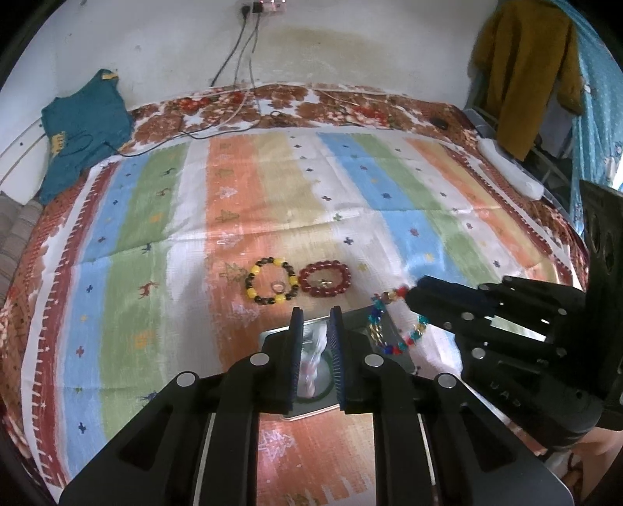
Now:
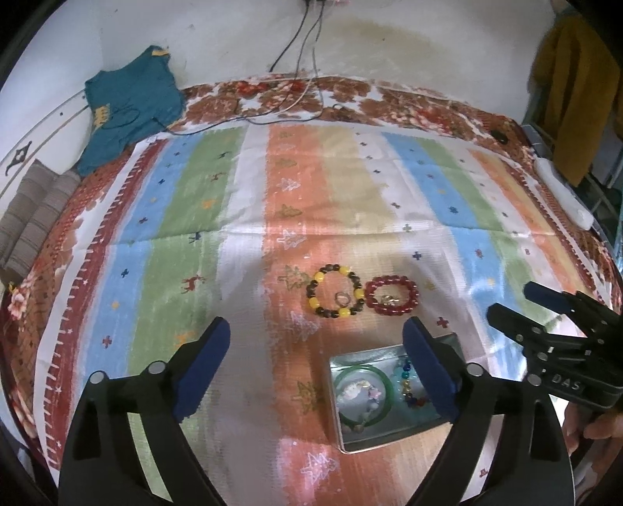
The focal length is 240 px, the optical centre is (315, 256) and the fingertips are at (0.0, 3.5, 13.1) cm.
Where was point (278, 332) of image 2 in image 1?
[221, 321]
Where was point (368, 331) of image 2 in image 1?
[305, 313]
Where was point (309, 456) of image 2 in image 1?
[263, 433]
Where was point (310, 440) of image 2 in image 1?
[262, 418]
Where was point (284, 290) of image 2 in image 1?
[224, 285]
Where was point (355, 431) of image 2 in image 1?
[304, 406]
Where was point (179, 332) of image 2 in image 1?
[139, 333]
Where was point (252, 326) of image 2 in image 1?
[200, 319]
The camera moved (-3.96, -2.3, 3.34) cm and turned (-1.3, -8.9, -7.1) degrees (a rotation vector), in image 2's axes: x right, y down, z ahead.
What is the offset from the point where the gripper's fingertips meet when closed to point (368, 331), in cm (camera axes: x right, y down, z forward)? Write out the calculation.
In image 1: (305, 313)
Lens distortion: too large to triangulate
Depth by eye ≈ 27.7 cm
Right of the camera ≈ 6.5 cm
Down from the camera ≈ 9.1 cm
Offset = (right, down, depth) - fingertips = (6.5, 9.1, 27.7) - (0.0, 3.5, 13.1) = (6.5, 5.6, 14.6) cm
Between the fingers? no
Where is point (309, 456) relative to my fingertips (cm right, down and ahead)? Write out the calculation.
In image 1: (263, 433)
Lens distortion: too large to triangulate
Depth by eye ≈ 17.7 cm
Right of the camera ≈ -0.6 cm
Down from the camera ≈ 19.9 cm
Offset = (right, down, depth) - fingertips = (-0.6, 19.9, 17.7) - (0.0, 3.5, 13.1) = (-0.6, 16.4, 4.6) cm
Between the fingers? no
